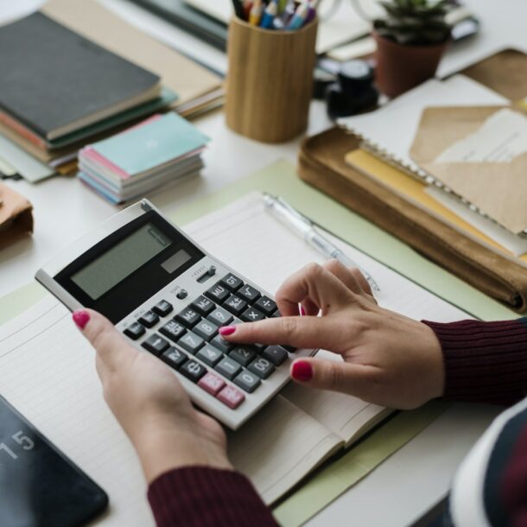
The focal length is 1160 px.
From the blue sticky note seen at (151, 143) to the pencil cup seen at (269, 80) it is 111 mm.
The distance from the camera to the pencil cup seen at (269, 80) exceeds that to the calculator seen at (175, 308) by 183 mm.
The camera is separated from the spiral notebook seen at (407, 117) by 964 mm.
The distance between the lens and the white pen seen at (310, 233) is 871 mm.
